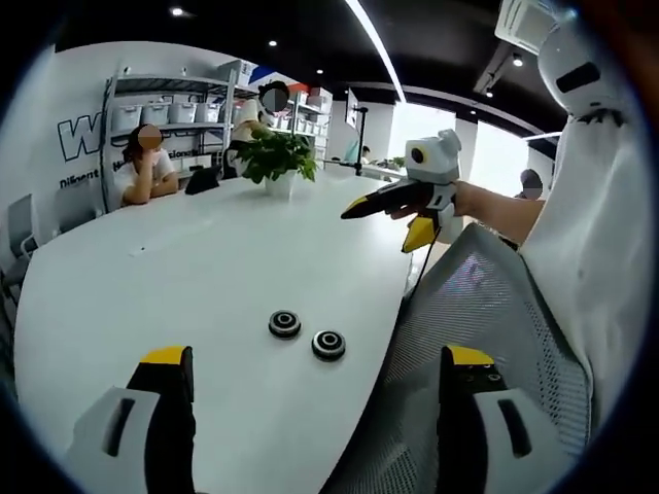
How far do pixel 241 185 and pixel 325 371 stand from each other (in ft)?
3.705

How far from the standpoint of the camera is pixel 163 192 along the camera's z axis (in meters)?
0.882

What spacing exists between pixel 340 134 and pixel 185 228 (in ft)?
18.582

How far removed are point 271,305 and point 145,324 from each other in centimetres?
21.7

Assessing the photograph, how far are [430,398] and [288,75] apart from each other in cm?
511.2

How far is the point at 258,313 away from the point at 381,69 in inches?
212.18

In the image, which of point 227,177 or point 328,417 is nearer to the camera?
point 328,417

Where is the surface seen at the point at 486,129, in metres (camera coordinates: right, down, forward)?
(4.355, -3.243, 3.907)

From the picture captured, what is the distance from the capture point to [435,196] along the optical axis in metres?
0.252

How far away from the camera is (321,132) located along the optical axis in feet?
14.667

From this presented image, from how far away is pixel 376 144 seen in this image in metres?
5.261

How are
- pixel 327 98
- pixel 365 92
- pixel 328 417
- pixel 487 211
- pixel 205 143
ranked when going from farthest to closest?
pixel 365 92 → pixel 327 98 → pixel 205 143 → pixel 487 211 → pixel 328 417

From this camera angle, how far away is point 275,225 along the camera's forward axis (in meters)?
0.634

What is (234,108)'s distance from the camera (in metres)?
2.325

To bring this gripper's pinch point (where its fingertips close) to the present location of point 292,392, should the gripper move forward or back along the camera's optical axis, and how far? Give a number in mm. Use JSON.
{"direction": "forward", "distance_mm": 89}

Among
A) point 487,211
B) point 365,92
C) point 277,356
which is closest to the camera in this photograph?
point 277,356

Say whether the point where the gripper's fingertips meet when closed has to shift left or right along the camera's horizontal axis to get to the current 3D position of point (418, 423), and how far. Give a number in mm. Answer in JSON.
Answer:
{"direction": "right", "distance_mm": 91}

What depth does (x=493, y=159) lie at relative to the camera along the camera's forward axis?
4096 mm

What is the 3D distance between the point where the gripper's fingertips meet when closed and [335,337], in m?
0.160

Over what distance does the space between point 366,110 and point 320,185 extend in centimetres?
132.4

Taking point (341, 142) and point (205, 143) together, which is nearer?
point (205, 143)

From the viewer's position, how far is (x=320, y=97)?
3.867 meters

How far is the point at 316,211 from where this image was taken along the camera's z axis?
804mm

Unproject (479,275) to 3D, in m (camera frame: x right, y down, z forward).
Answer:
(0.208, 0.034, 0.236)

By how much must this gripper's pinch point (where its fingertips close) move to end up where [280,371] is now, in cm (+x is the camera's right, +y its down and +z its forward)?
(-5.6, 8.7, 11.4)

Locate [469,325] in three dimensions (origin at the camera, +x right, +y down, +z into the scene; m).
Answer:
(0.167, 0.087, 0.199)
